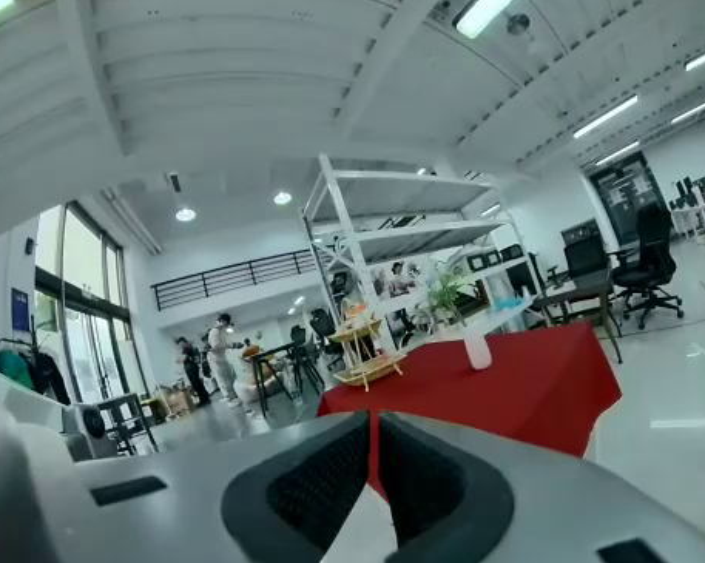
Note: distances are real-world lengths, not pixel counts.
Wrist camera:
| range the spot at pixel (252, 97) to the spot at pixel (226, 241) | 17.3 feet |
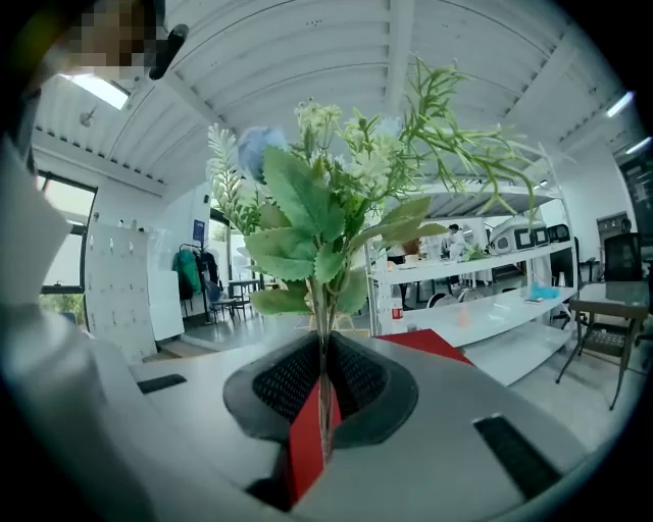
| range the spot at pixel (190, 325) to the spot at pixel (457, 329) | 11.7 feet |
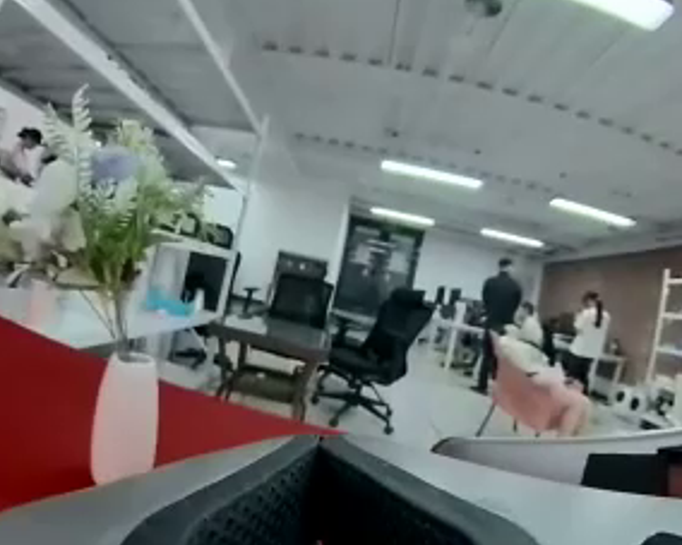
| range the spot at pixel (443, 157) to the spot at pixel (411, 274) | 5.2 feet |
